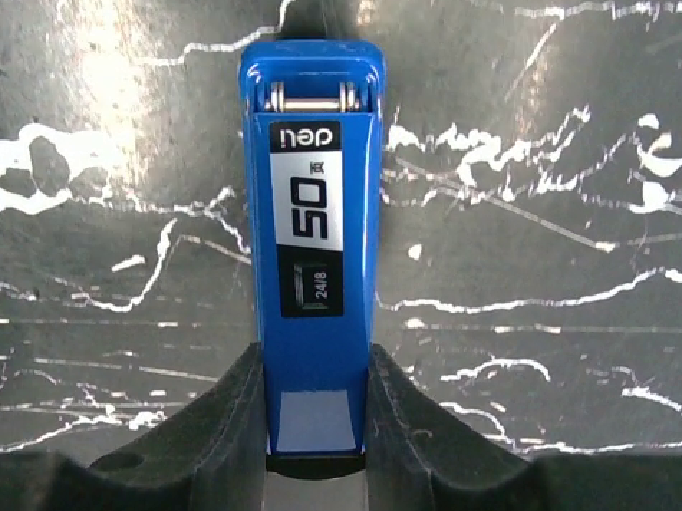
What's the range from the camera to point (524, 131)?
around 6.4 in
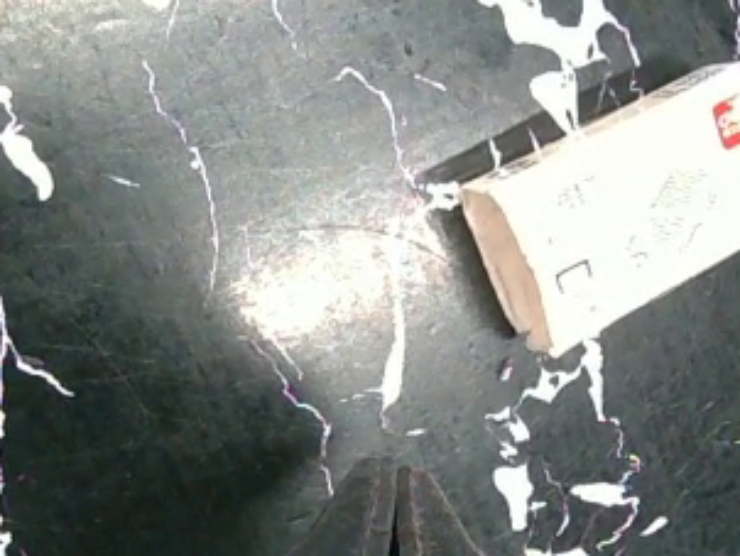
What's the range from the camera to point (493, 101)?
around 6.8 in
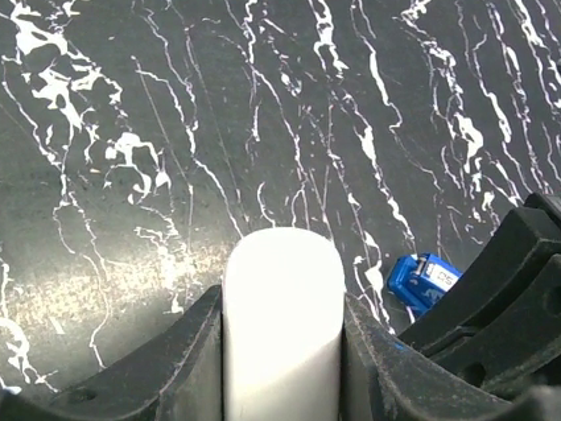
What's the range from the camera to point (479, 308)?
around 6.2 in
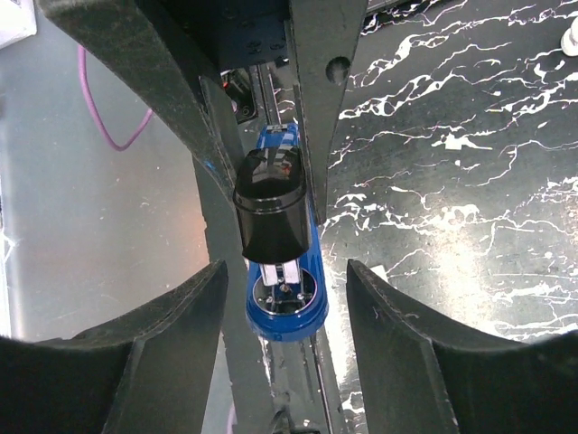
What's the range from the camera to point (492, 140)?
around 15.8 in
